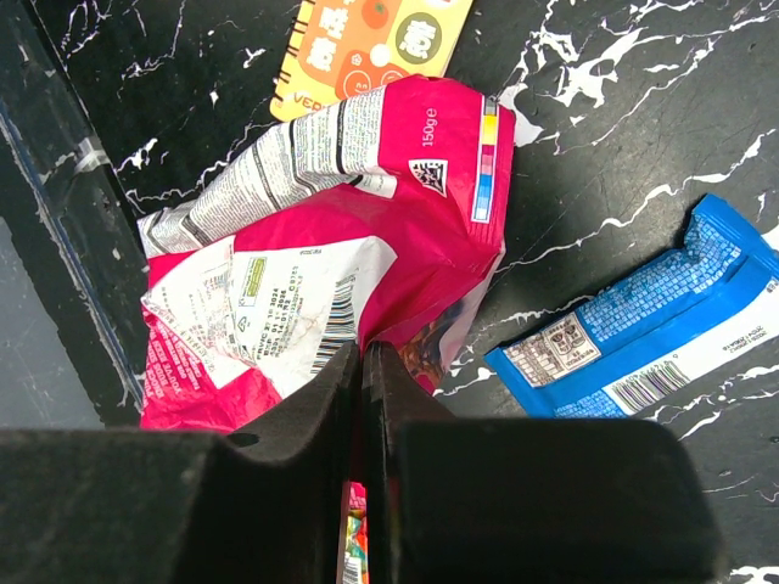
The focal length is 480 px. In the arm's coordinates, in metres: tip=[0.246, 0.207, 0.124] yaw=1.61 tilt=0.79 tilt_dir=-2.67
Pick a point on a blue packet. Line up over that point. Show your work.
Blue packet: pixel (699, 307)
Going straight down, the gripper lands at: (364, 350)
Gap right in the image ~ 0.106 m
Gap up in the image ~ 0.007 m
Image right, in the arm's axes = (cos(yaw), sin(yaw)) = (cos(1.61), sin(1.61)) = (-0.039, 0.999)
Image up, in the arm's axes = (-sin(yaw), cos(yaw)) = (-0.999, -0.039)
Move = gap right * image right + gap up * image up = 0.106 * (-0.039, 0.999) + 0.007 * (-0.999, -0.039) = (-0.011, 0.106) m
Target = tip + move = (0.246, 0.207) + (-0.011, 0.106) = (0.235, 0.313) m
Length of the move = sqrt((-0.011)**2 + 0.106**2) = 0.107 m
Lined up already (within 0.02 m)? 0.107 >= 0.02, so no
